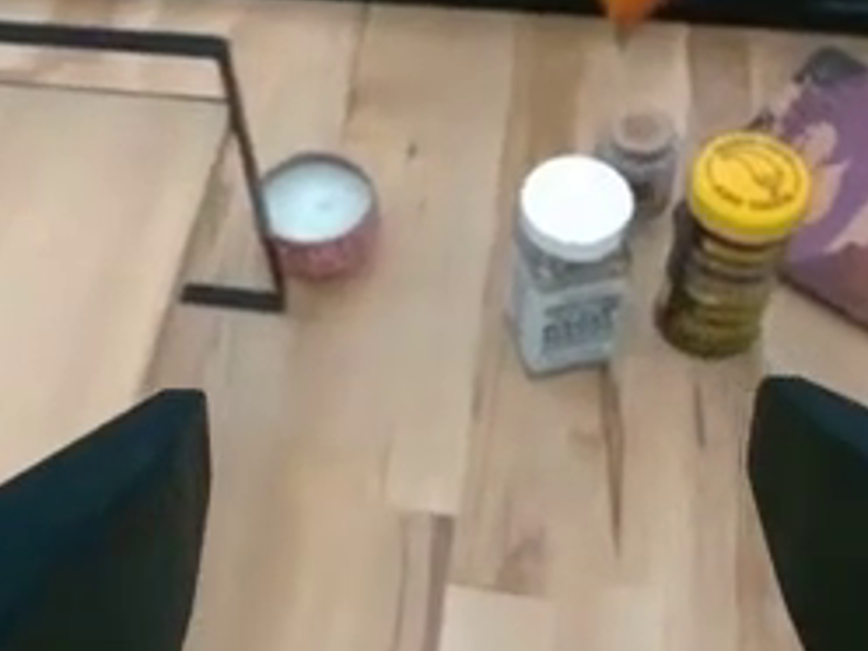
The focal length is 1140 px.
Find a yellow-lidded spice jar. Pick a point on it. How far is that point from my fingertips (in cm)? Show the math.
Where the fingertips would meet: at (492, 443), depth ~ 11.0 cm
Yellow-lidded spice jar: at (740, 211), depth ~ 45.2 cm
Forward = object depth - fingertip depth = 45.2 - 11.0 = 34.2 cm
Right of the fingertips ~ 13.1 cm
Down from the fingertips ~ -3.2 cm
Straight-line distance = sqrt(forward**2 + right**2 + down**2) = sqrt(34.2**2 + 13.1**2 + (-3.2)**2) = 36.8 cm
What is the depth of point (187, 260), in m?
0.407
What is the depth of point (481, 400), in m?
0.526
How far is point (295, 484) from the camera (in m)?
0.507
